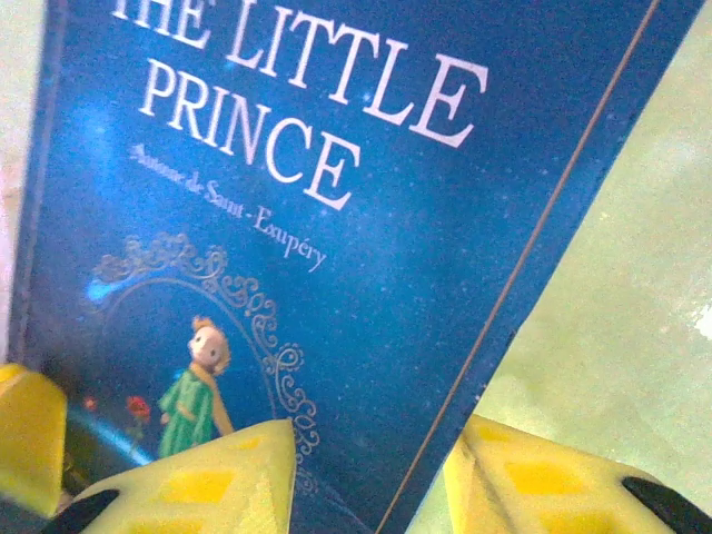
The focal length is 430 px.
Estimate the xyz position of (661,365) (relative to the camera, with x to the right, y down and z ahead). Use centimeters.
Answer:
(6.0, 1.9, 8.5)

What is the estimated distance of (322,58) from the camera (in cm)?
8.2

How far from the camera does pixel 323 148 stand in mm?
85

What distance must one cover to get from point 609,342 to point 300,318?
0.210ft

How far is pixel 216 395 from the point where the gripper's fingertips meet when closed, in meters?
0.042

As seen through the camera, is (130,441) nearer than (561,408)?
No

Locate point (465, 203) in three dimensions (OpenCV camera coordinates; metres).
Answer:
(0.018, -0.011, 0.074)

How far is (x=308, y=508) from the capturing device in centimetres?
10.3

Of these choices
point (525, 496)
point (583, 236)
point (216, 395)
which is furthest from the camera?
point (216, 395)

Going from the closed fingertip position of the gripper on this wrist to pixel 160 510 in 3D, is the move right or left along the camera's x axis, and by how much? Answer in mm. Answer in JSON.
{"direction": "left", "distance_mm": 29}

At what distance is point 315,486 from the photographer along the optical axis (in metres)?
0.100

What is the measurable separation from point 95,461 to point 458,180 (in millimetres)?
146

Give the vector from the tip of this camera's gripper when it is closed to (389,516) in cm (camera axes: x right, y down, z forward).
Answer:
(0.5, 1.8, 0.0)

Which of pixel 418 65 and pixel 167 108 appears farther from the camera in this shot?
pixel 167 108

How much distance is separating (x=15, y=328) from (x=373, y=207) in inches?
5.58

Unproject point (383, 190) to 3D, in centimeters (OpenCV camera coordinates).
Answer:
(0.4, -1.4, 8.1)

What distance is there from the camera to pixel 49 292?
13.5cm

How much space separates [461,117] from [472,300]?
0.103 feet

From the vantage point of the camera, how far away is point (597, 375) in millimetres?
89

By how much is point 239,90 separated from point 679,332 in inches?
3.98

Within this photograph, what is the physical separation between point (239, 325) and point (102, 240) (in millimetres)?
51

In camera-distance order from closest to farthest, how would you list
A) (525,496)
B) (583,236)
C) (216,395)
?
1. (525,496)
2. (583,236)
3. (216,395)

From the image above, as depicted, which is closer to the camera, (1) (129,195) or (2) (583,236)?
(2) (583,236)

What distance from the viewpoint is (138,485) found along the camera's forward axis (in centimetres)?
6.5

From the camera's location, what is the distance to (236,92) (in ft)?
0.301

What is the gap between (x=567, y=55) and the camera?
2.53 inches

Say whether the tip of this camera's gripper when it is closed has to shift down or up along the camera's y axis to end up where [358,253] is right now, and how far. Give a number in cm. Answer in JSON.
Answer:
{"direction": "up", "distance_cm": 3.9}
